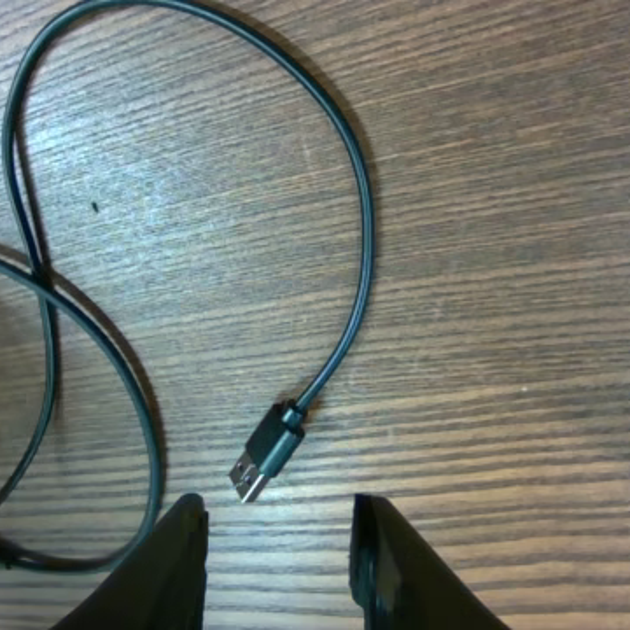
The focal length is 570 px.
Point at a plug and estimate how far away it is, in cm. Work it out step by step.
Pixel: (279, 434)
Opposite edges: (250, 439), (284, 463)
Apparent size = √((284 − 250)² + (463 − 439)²) = 42 px
Real size ≈ 1.3 cm
Distance from the camera = focal length × real size / apparent size = 570 × 1.3 / 42 = 17.6 cm
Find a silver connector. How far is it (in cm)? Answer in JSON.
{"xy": [247, 478], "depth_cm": 18.5}
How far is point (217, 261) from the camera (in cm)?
16.8
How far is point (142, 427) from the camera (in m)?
0.195
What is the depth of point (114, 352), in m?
0.188
